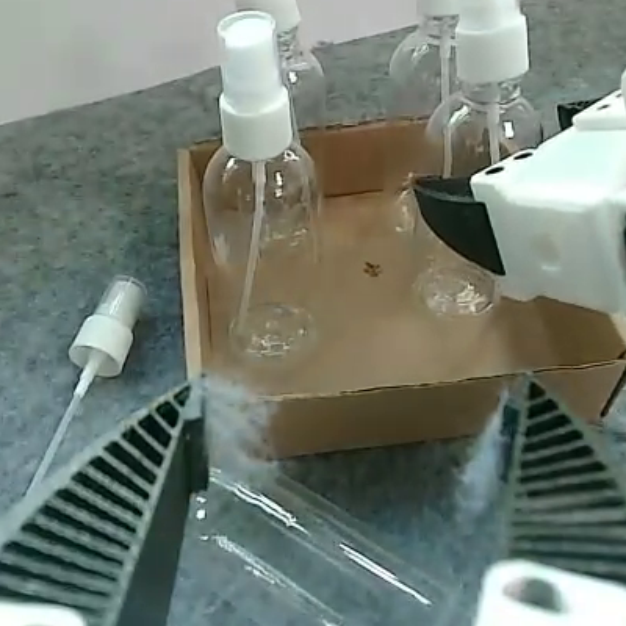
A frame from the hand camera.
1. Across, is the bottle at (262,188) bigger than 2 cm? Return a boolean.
true
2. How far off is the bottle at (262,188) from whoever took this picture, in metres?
approximately 0.231 m
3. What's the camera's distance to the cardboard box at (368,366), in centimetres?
approximately 28.7 cm
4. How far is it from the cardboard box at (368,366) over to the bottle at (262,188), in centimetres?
approximately 9.7 cm
